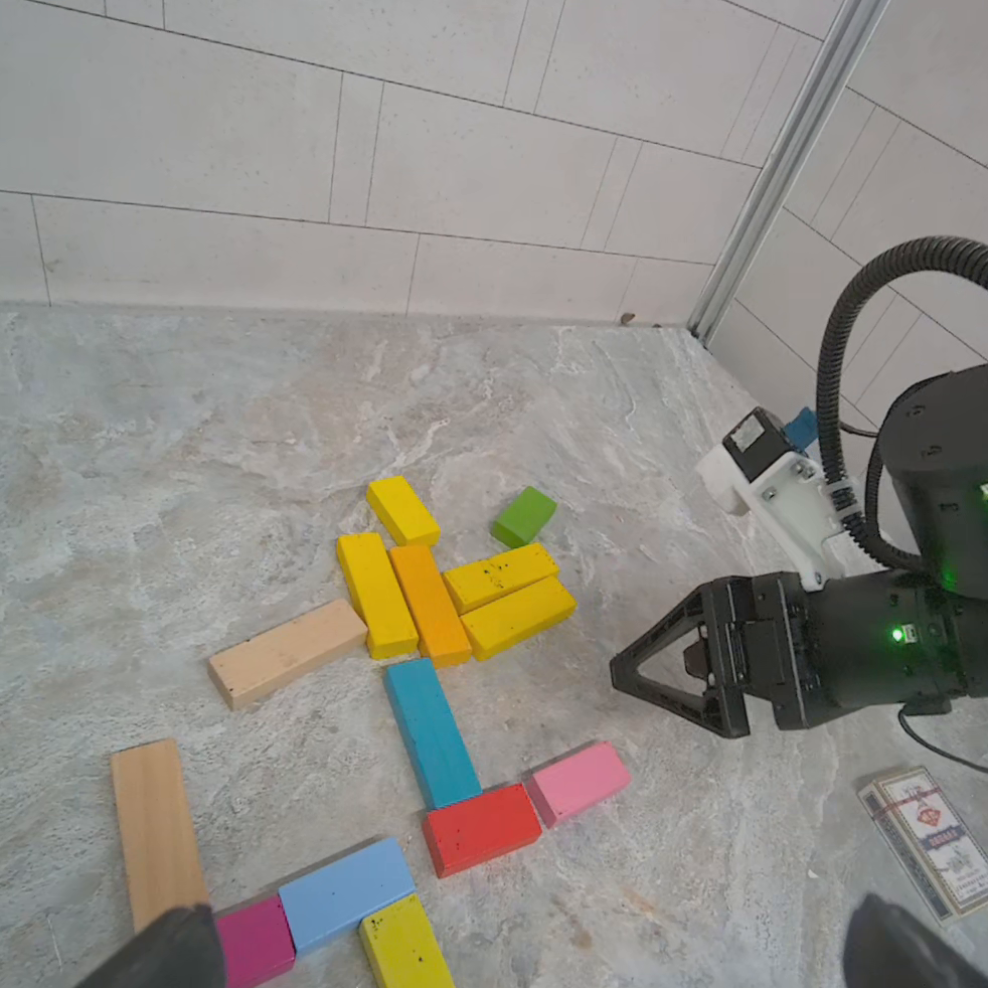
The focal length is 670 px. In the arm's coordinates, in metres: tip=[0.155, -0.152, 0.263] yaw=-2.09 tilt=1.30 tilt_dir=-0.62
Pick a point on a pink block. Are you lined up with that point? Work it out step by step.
Pink block: at (587, 778)
Going straight down, the gripper lands: below the image
Offset right in the image: about 0.116 m
Offset up in the image: about 0.171 m
Image right, in the arm's axes = (cos(yaw), sin(yaw)) = (cos(-2.09), sin(-2.09)) = (-0.496, -0.868)
Image up, in the arm's axes = (-sin(yaw), cos(yaw)) = (0.868, -0.496)
Move = offset right * image right + offset up * image up = 0.116 * (-0.496, -0.868) + 0.171 * (0.868, -0.496) = (0.091, -0.186) m
Goal = tip + move = (0.155, -0.152) + (0.091, -0.186) = (0.246, -0.338) m
Length of the move = sqrt(0.091^2 + (-0.186)^2) = 0.207 m
Lined up (within 0.02 m)? 0.207 >= 0.02, so no
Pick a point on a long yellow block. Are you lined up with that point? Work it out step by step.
Long yellow block: at (358, 551)
Going straight down, the gripper lands: below the image
Offset right in the image: about -0.045 m
Offset up in the image: about 0.297 m
Image right, in the arm's axes = (cos(yaw), sin(yaw)) = (cos(-2.09), sin(-2.09)) = (-0.496, -0.868)
Image up, in the arm's axes = (-sin(yaw), cos(yaw)) = (0.868, -0.496)
Move = offset right * image right + offset up * image up = -0.045 * (-0.496, -0.868) + 0.297 * (0.868, -0.496) = (0.280, -0.108) m
Goal = tip + move = (0.155, -0.152) + (0.280, -0.108) = (0.435, -0.260) m
Length of the move = sqrt(0.280^2 + (-0.108)^2) = 0.300 m
Lined up (within 0.02 m)? 0.300 >= 0.02, so no
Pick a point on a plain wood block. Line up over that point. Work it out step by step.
Plain wood block: at (278, 656)
Going straight down, the gripper lands: below the image
Offset right in the image: about -0.074 m
Offset up in the image: about 0.206 m
Image right, in the arm's axes = (cos(yaw), sin(yaw)) = (cos(-2.09), sin(-2.09)) = (-0.496, -0.868)
Image up, in the arm's axes = (-sin(yaw), cos(yaw)) = (0.868, -0.496)
Move = offset right * image right + offset up * image up = -0.074 * (-0.496, -0.868) + 0.206 * (0.868, -0.496) = (0.216, -0.038) m
Goal = tip + move = (0.155, -0.152) + (0.216, -0.038) = (0.371, -0.190) m
Length of the move = sqrt(0.216^2 + (-0.038)^2) = 0.219 m
Lined up to begin with (within 0.02 m)? 0.219 >= 0.02, so no
